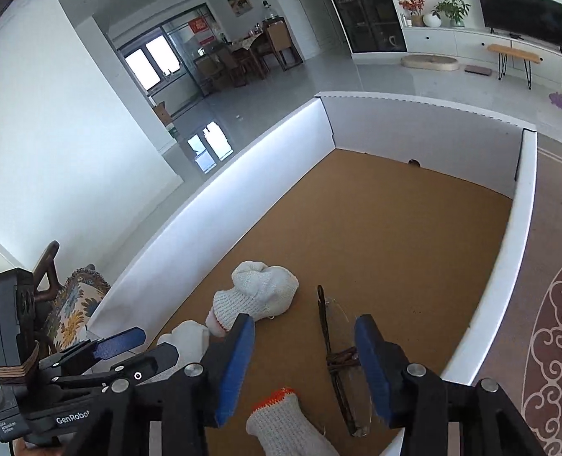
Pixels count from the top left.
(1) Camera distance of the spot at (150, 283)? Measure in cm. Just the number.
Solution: 30
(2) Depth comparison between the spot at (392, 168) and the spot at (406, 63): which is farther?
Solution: spot at (406, 63)
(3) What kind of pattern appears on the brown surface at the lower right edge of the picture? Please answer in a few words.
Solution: Pale, curling scrollwork
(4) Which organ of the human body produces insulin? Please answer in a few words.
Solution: The pancreas
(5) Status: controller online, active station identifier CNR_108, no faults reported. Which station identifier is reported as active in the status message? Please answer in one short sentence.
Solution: The active station identifier is CNR_108.
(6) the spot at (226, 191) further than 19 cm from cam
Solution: yes
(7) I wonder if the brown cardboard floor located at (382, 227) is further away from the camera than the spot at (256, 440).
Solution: yes
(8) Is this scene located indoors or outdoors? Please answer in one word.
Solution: Indoors
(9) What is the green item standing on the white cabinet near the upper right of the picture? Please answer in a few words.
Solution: A leafy plant
